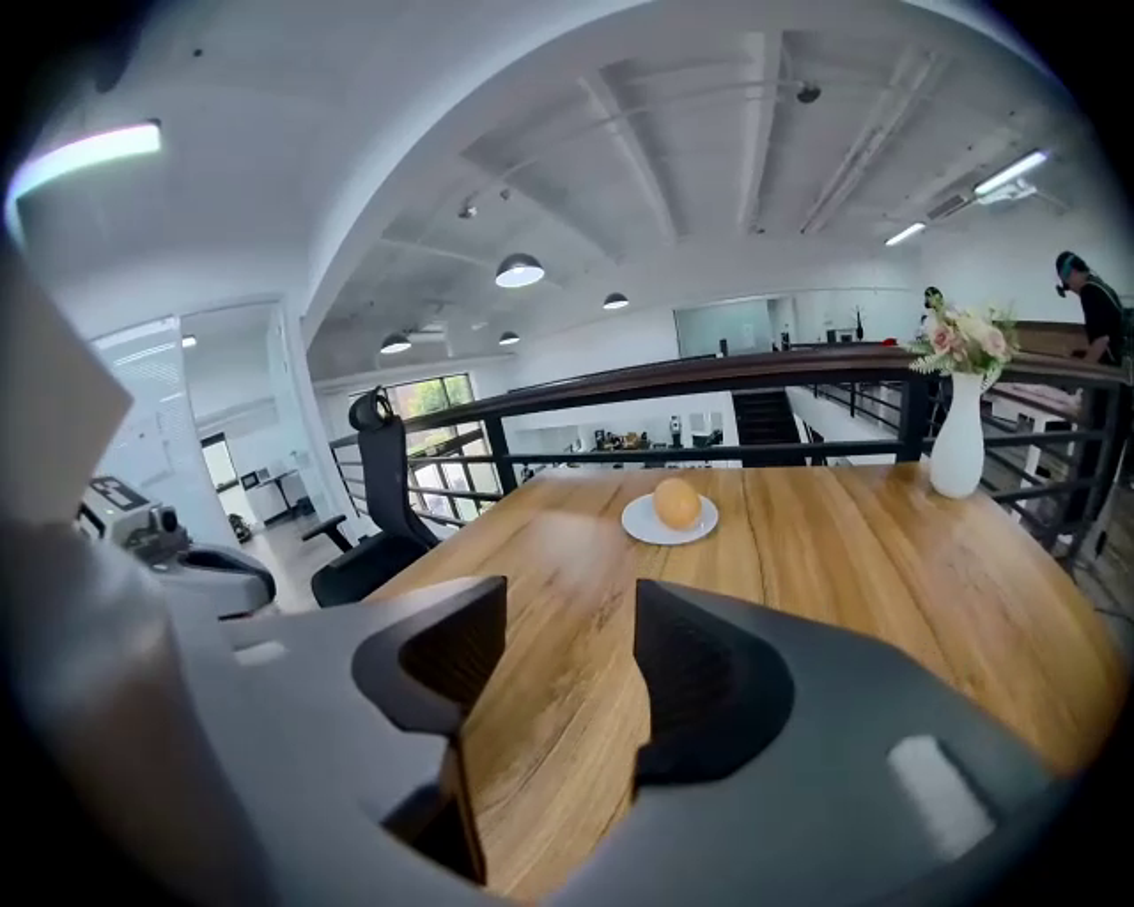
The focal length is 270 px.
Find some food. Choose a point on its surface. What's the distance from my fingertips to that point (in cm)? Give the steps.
Where the fingertips would meet: pixel (553, 574), depth ≈ 10.7 cm
Food: pixel (677, 505), depth ≈ 38.0 cm
Ahead = object depth − fingertip depth = 38.0 − 10.7 = 27.3 cm
Right of the fingertips ≈ 16.7 cm
Down from the fingertips ≈ 3.2 cm
Total distance = √(ahead² + right² + down²) = √(27.3² + 16.7² + 3.2²) = 32.2 cm
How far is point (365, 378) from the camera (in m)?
4.56
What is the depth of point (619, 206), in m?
3.47
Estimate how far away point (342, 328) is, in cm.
404.6
